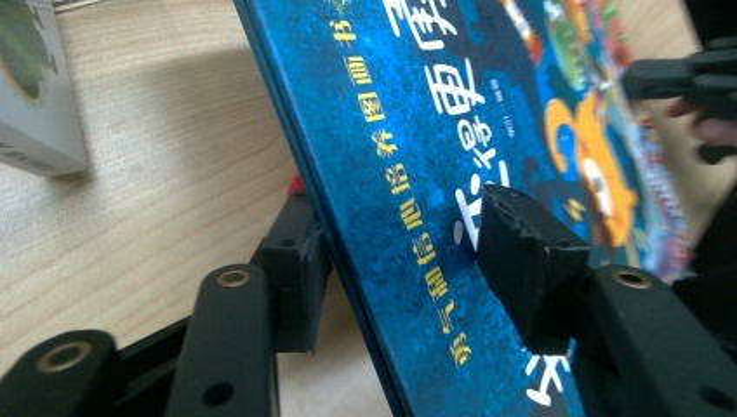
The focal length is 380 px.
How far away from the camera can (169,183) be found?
0.154 meters

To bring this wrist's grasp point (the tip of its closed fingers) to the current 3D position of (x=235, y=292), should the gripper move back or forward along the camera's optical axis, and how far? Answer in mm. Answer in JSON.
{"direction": "back", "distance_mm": 45}

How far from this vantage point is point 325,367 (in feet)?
0.578

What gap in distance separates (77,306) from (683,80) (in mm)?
382

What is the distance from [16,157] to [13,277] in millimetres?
50

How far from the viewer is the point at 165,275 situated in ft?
0.490

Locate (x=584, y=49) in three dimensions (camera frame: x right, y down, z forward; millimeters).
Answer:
(148, -109, 256)

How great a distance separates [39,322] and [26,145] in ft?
0.220

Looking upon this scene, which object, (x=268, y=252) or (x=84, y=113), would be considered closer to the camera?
(x=268, y=252)

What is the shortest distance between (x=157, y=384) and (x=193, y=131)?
124 mm

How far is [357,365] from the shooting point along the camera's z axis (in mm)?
184

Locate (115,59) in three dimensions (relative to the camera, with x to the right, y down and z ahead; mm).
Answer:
(-101, -59, 149)

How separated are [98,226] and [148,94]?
5.6cm

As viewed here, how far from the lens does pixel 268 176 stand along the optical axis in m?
0.174

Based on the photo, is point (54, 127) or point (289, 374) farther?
point (289, 374)

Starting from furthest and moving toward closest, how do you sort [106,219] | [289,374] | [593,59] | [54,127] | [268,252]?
1. [593,59]
2. [289,374]
3. [106,219]
4. [54,127]
5. [268,252]

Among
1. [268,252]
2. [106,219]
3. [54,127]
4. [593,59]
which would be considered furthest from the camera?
[593,59]

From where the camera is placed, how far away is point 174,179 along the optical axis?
6.09 inches

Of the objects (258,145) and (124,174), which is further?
(258,145)

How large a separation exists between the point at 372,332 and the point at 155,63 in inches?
5.73

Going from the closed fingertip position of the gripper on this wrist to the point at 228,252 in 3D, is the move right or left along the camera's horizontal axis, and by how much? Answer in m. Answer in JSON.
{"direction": "left", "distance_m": 0.070}

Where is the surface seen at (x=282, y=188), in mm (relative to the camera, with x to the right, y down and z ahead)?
(-40, -9, 176)

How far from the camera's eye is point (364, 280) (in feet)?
0.272

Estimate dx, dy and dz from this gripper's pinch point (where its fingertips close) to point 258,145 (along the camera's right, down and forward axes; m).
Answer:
(-0.061, -0.031, 0.062)

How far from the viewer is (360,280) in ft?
0.271

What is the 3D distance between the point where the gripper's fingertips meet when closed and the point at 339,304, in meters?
0.088

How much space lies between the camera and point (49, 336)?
0.130 meters
